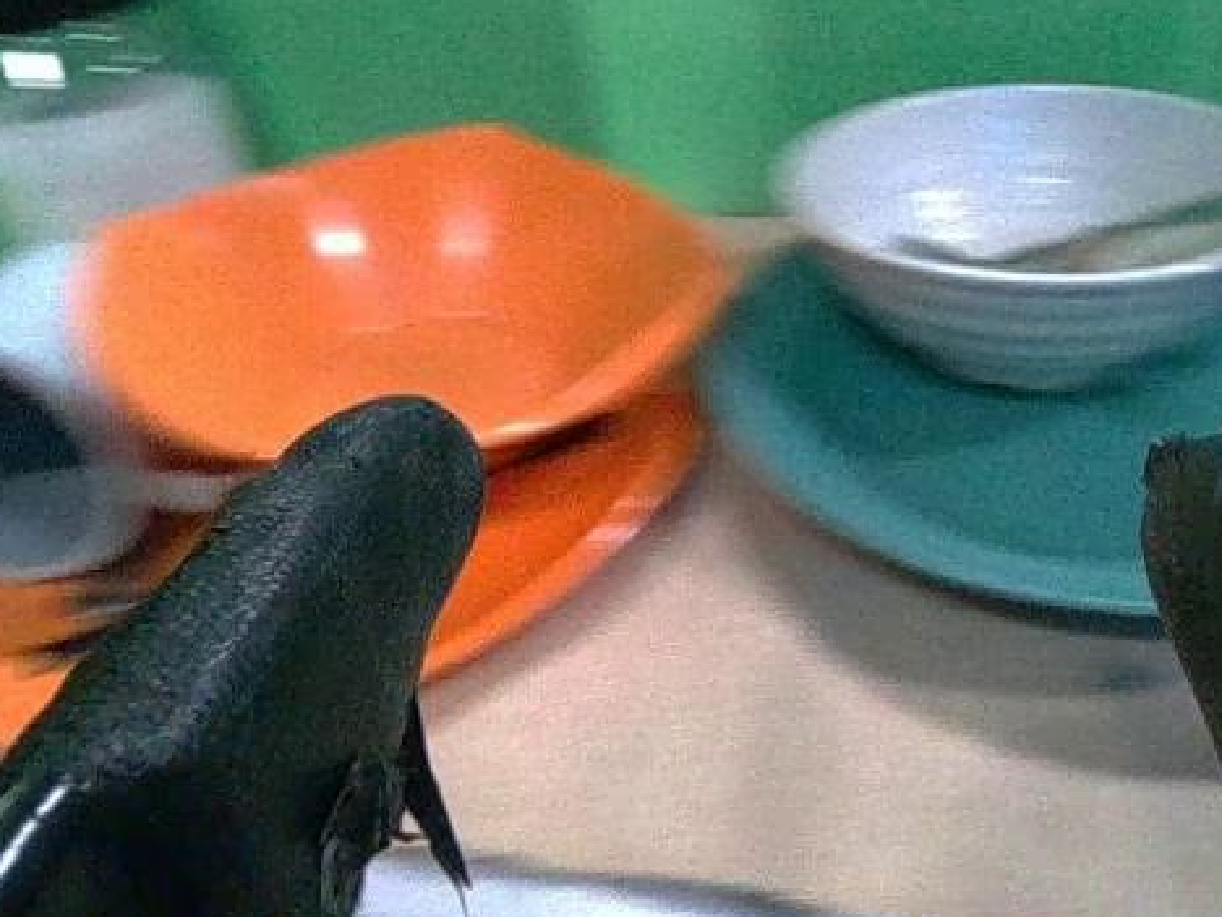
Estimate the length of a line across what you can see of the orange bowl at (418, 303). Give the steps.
Physical span ~ 17.1 cm
Opposite edges: (110, 389), (694, 227)
Span in pixels = sqrt((694 - 110)**2 + (389 - 227)**2) = 606 px
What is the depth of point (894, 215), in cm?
36.7
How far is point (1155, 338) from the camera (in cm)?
27.3
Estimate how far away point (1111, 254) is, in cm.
32.6
